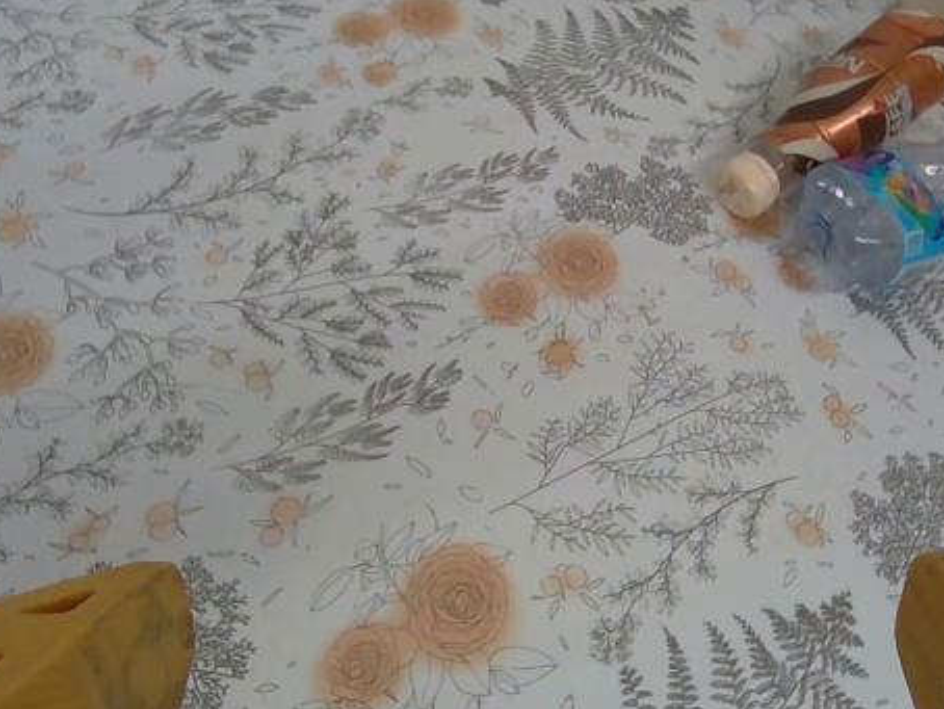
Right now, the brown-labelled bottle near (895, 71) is 42.5 cm from the gripper tips.
